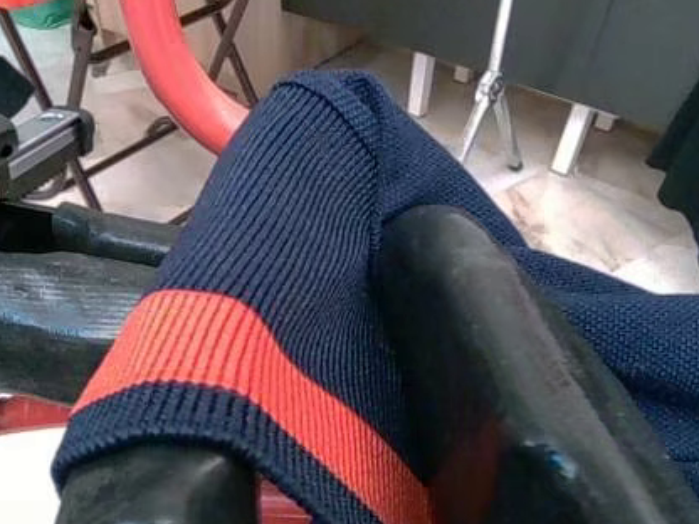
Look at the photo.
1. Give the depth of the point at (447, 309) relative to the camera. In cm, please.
7.5 cm
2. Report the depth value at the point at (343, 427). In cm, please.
6.9 cm
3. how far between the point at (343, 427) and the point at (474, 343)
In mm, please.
16 mm
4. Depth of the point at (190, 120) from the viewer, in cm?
9.2 cm
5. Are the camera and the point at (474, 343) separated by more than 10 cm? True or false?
false
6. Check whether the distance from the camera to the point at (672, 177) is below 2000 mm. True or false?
true
